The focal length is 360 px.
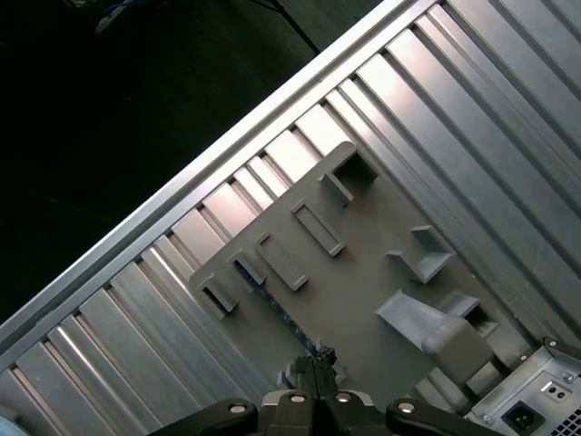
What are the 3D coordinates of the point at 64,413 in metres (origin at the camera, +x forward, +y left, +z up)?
(0.342, 0.215, -0.183)

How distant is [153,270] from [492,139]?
1.171 feet

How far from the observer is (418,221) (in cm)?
34.5

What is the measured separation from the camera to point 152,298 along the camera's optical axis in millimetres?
348

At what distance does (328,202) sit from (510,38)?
24.8 centimetres

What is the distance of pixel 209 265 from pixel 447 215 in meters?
0.235

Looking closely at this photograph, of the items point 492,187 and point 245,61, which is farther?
point 245,61

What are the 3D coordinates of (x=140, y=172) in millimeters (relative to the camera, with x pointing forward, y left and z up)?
(1198, 497, 169)

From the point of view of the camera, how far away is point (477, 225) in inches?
13.77

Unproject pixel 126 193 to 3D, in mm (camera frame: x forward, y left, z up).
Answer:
(1196, 542, 100)

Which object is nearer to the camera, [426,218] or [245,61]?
[426,218]

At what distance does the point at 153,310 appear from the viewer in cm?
34.7

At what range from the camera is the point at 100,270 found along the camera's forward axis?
34.9 cm

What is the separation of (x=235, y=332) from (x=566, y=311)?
0.320m

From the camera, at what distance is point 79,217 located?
1194 mm

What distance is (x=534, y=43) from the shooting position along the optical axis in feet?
1.168

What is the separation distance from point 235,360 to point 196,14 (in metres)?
1.247

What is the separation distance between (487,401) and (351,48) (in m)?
0.362

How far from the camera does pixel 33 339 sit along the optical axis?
1.131ft

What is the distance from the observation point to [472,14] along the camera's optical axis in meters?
0.359

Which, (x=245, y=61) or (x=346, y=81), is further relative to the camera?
(x=245, y=61)
